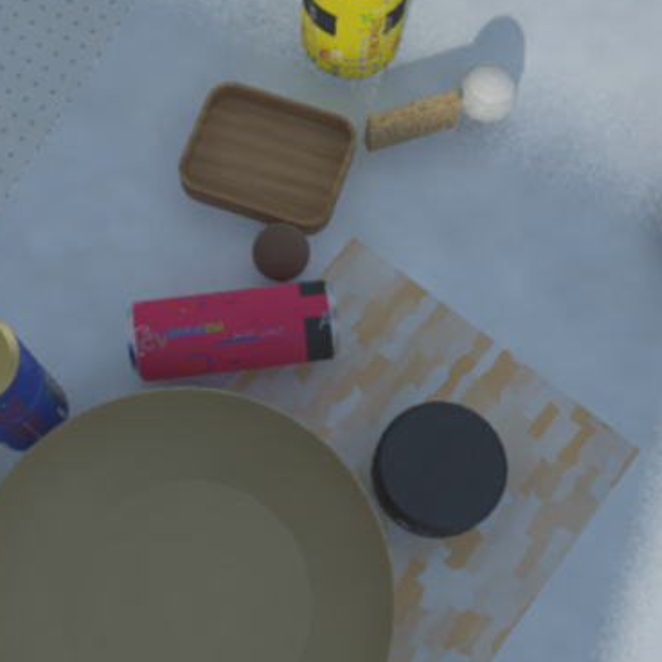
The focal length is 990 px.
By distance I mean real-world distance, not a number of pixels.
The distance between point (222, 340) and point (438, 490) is 16.4 centimetres.
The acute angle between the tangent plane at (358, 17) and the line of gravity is 0 degrees.
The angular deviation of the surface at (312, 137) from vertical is 90 degrees.
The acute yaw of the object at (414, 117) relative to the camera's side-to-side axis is 20 degrees.
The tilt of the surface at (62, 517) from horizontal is 37 degrees.
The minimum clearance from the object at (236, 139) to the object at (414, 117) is 0.7 centimetres.
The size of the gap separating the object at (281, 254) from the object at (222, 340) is 0.8 centimetres.
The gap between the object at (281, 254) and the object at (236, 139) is 0.5 centimetres.
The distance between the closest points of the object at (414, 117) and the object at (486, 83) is 0.4 centimetres.
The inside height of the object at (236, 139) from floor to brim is 1.5 centimetres.
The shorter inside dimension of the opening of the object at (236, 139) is 8.2 centimetres.
